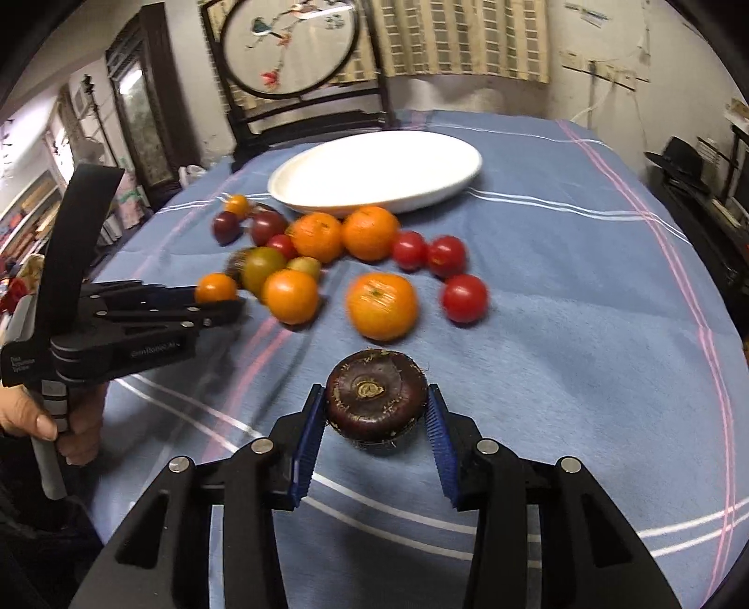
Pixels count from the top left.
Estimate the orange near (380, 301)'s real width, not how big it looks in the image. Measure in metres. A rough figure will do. 0.04 metres.
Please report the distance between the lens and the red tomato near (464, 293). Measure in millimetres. 164 millimetres.
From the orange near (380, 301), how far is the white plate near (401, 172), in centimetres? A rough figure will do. 25 centimetres.
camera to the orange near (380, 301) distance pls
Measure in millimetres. 164 millimetres.
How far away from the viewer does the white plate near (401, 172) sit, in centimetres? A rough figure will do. 33 centimetres.
